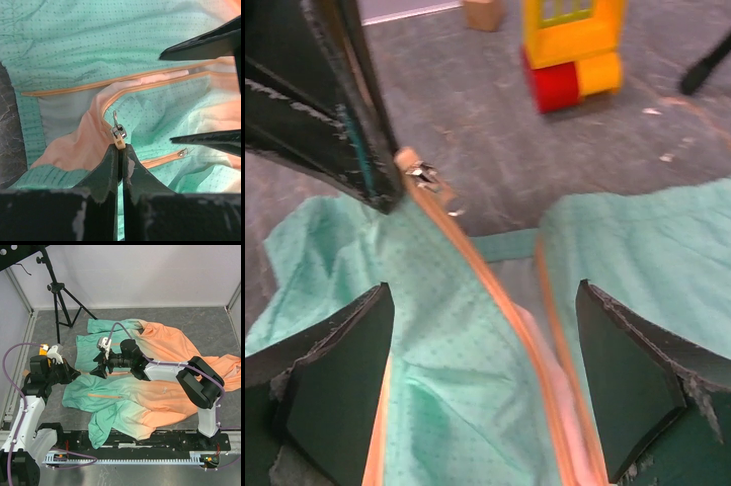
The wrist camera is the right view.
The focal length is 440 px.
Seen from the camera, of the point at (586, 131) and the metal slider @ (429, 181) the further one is the point at (586, 131).
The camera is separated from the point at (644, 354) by 87 mm.
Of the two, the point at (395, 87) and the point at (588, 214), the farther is the point at (395, 87).
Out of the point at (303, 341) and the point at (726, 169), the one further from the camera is the point at (726, 169).
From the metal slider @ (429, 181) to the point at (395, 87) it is 258 mm.
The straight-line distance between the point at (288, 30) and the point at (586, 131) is 250 mm.
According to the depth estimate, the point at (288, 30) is 136 mm from the camera.
